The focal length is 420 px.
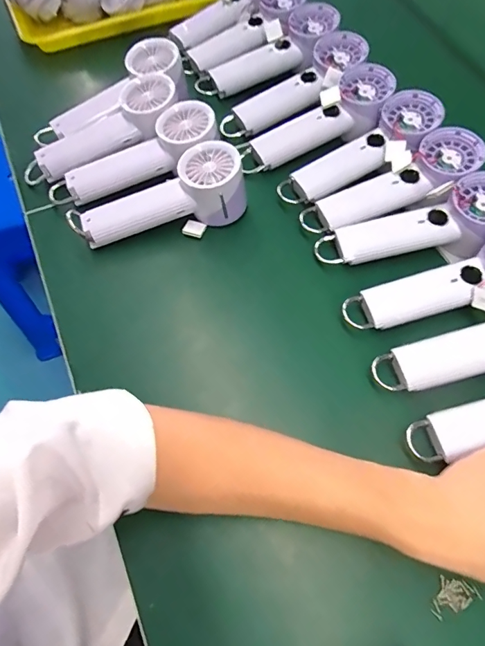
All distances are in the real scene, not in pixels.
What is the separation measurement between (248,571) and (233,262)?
286mm

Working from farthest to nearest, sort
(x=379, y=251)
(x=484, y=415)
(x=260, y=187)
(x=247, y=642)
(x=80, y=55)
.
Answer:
(x=80, y=55)
(x=260, y=187)
(x=379, y=251)
(x=484, y=415)
(x=247, y=642)

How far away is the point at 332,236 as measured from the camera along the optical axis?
1.437 feet

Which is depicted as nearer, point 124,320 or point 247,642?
point 247,642

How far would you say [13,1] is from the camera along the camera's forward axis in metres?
0.57

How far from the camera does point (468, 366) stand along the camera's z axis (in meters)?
0.36

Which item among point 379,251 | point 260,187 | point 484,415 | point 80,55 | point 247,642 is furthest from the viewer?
point 80,55

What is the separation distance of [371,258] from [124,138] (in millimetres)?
300

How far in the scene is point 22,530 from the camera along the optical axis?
212 millimetres

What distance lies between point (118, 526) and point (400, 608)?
0.724 ft

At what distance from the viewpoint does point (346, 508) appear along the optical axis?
26.2 centimetres

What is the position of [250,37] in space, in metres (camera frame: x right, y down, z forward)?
(0.011, -0.380, 0.557)

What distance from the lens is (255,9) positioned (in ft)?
1.87

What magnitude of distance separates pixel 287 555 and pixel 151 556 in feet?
0.35

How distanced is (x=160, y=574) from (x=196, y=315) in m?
0.23

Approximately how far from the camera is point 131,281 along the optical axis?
0.45 meters

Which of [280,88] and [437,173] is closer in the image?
[437,173]

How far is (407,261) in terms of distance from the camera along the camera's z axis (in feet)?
1.42

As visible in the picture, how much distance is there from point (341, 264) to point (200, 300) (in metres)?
0.15

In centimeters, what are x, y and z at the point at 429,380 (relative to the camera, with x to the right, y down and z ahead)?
(16.5, 5.1, 36.8)

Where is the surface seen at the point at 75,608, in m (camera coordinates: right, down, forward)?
(-0.148, 0.253, 0.370)

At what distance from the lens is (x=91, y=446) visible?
25.2 cm
